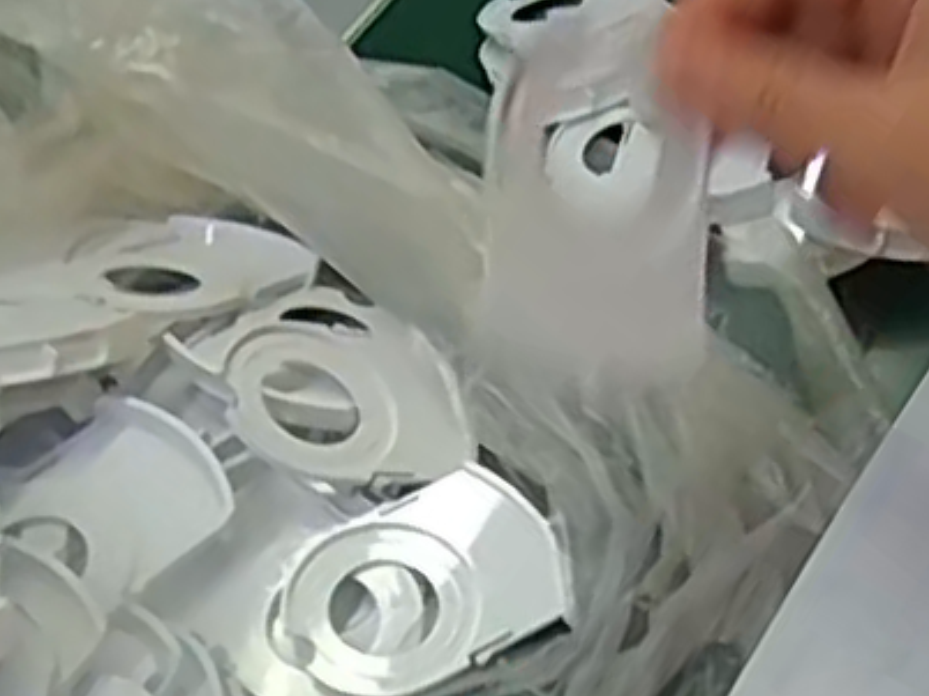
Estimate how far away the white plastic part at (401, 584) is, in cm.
37.4
